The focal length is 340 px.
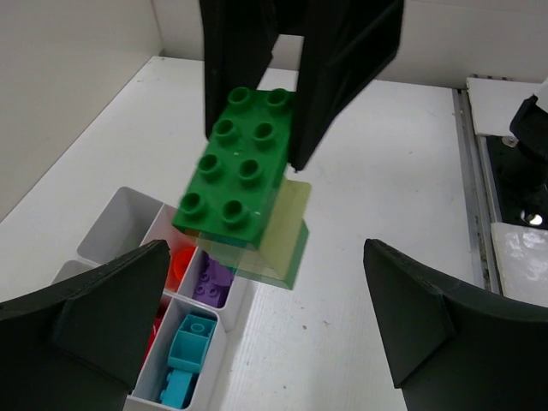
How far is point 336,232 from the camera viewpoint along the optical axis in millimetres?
491

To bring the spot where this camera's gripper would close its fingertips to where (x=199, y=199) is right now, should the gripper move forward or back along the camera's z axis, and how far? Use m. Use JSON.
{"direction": "back", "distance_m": 0.033}

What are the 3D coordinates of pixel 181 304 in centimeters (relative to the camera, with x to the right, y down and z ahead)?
(-9.8, 9.7, 34.4)

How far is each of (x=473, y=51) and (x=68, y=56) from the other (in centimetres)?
77.3

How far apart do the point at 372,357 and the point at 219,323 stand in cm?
18.1

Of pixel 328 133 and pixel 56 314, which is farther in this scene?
pixel 328 133

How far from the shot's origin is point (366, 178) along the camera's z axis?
55.5 cm

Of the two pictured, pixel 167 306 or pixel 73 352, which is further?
pixel 167 306

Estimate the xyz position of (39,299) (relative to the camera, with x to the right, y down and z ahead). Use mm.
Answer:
(-60, 22, 84)

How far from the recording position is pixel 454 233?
1.596 feet

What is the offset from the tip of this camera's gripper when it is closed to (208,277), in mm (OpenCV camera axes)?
(-72, 61, 234)

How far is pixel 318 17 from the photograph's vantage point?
111 millimetres

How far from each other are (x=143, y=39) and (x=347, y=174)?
0.58m

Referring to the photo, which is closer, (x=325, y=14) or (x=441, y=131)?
(x=325, y=14)

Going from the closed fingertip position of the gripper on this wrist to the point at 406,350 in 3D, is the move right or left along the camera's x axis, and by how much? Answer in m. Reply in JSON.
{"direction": "right", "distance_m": 0.046}

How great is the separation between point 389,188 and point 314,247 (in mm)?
168

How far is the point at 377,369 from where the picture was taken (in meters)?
0.38

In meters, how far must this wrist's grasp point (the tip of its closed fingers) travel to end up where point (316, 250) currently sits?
0.33

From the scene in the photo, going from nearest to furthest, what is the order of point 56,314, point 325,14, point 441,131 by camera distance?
point 56,314 → point 325,14 → point 441,131

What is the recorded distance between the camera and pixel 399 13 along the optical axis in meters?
0.14

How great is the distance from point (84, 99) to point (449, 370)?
0.72 meters

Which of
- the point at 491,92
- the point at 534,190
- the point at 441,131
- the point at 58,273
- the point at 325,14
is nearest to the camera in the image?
the point at 325,14

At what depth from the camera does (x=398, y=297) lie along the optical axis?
0.11 meters

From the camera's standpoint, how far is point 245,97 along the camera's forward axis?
0.447ft

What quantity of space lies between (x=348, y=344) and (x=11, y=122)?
0.57 meters

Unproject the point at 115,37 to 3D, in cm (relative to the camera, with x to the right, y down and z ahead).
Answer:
(-32.7, -35.1, 67.2)

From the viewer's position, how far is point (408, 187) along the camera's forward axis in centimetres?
54.3
